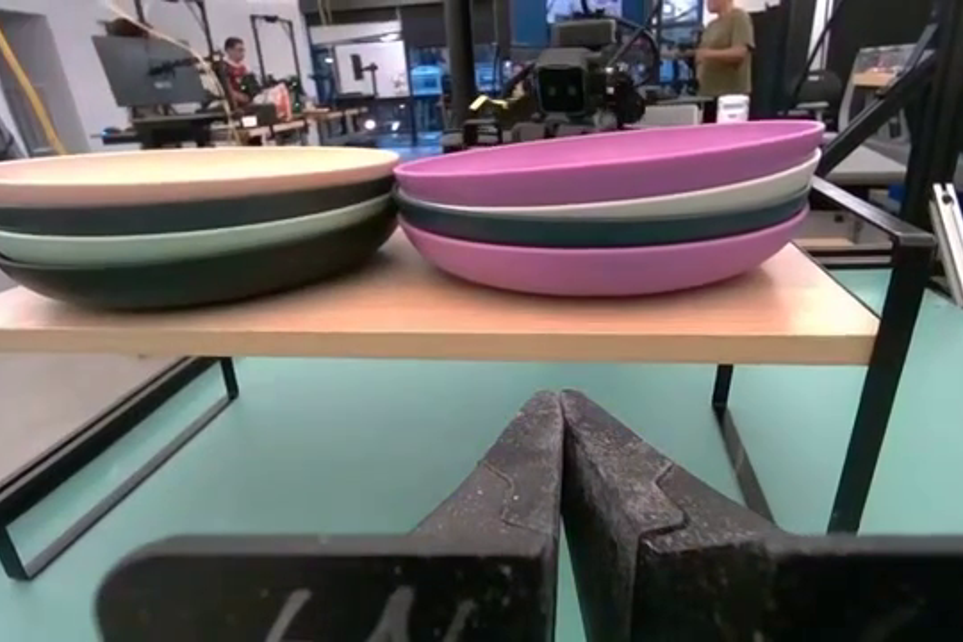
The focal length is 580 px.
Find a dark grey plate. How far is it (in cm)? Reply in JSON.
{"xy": [239, 275], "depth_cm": 23.2}
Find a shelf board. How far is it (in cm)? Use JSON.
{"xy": [393, 311], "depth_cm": 23.2}
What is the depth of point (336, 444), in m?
0.41
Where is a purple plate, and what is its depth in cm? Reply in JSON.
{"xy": [642, 163], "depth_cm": 18.8}
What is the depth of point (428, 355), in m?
0.21
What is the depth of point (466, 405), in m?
0.45
